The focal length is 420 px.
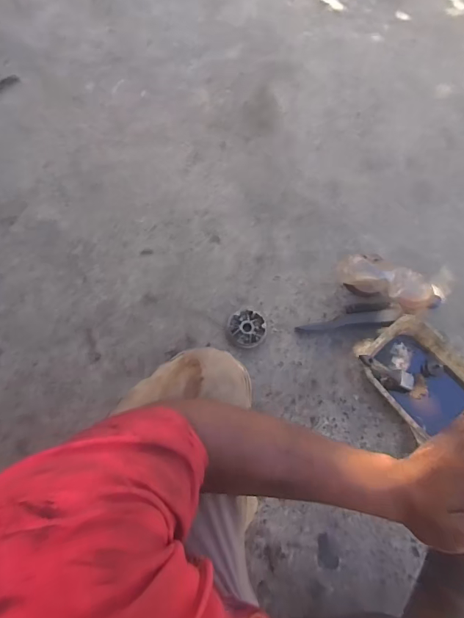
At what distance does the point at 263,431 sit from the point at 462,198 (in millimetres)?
922

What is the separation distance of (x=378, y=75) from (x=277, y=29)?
33.5 cm

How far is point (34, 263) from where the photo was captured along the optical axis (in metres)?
0.999

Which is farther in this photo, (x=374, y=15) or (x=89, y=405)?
(x=374, y=15)

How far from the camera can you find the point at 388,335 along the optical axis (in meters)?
0.897

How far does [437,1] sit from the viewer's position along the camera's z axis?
4.377 feet

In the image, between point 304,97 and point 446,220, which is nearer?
point 446,220

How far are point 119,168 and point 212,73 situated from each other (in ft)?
1.454

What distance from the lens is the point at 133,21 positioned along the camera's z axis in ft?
3.977

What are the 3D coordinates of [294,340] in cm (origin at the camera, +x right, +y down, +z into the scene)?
(13.6, 6.9, 91.9)

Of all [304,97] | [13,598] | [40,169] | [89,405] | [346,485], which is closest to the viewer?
[13,598]

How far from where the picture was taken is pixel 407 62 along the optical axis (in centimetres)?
125.2

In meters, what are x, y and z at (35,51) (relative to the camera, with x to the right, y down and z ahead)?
(-0.567, -0.745, 1.222)

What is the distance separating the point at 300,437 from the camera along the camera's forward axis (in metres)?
0.387

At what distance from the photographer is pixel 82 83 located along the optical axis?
1143 mm

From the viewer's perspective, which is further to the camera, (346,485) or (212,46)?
(212,46)

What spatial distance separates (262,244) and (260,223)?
2.21 inches

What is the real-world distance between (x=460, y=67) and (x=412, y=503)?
132.0cm

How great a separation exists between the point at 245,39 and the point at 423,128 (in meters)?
0.599

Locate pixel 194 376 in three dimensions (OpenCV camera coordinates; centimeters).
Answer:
(-4.1, 7.5, 46.9)

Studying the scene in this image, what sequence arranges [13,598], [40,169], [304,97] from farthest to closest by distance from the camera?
[304,97]
[40,169]
[13,598]

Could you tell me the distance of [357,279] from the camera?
0.884m

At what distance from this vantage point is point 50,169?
1.045 meters
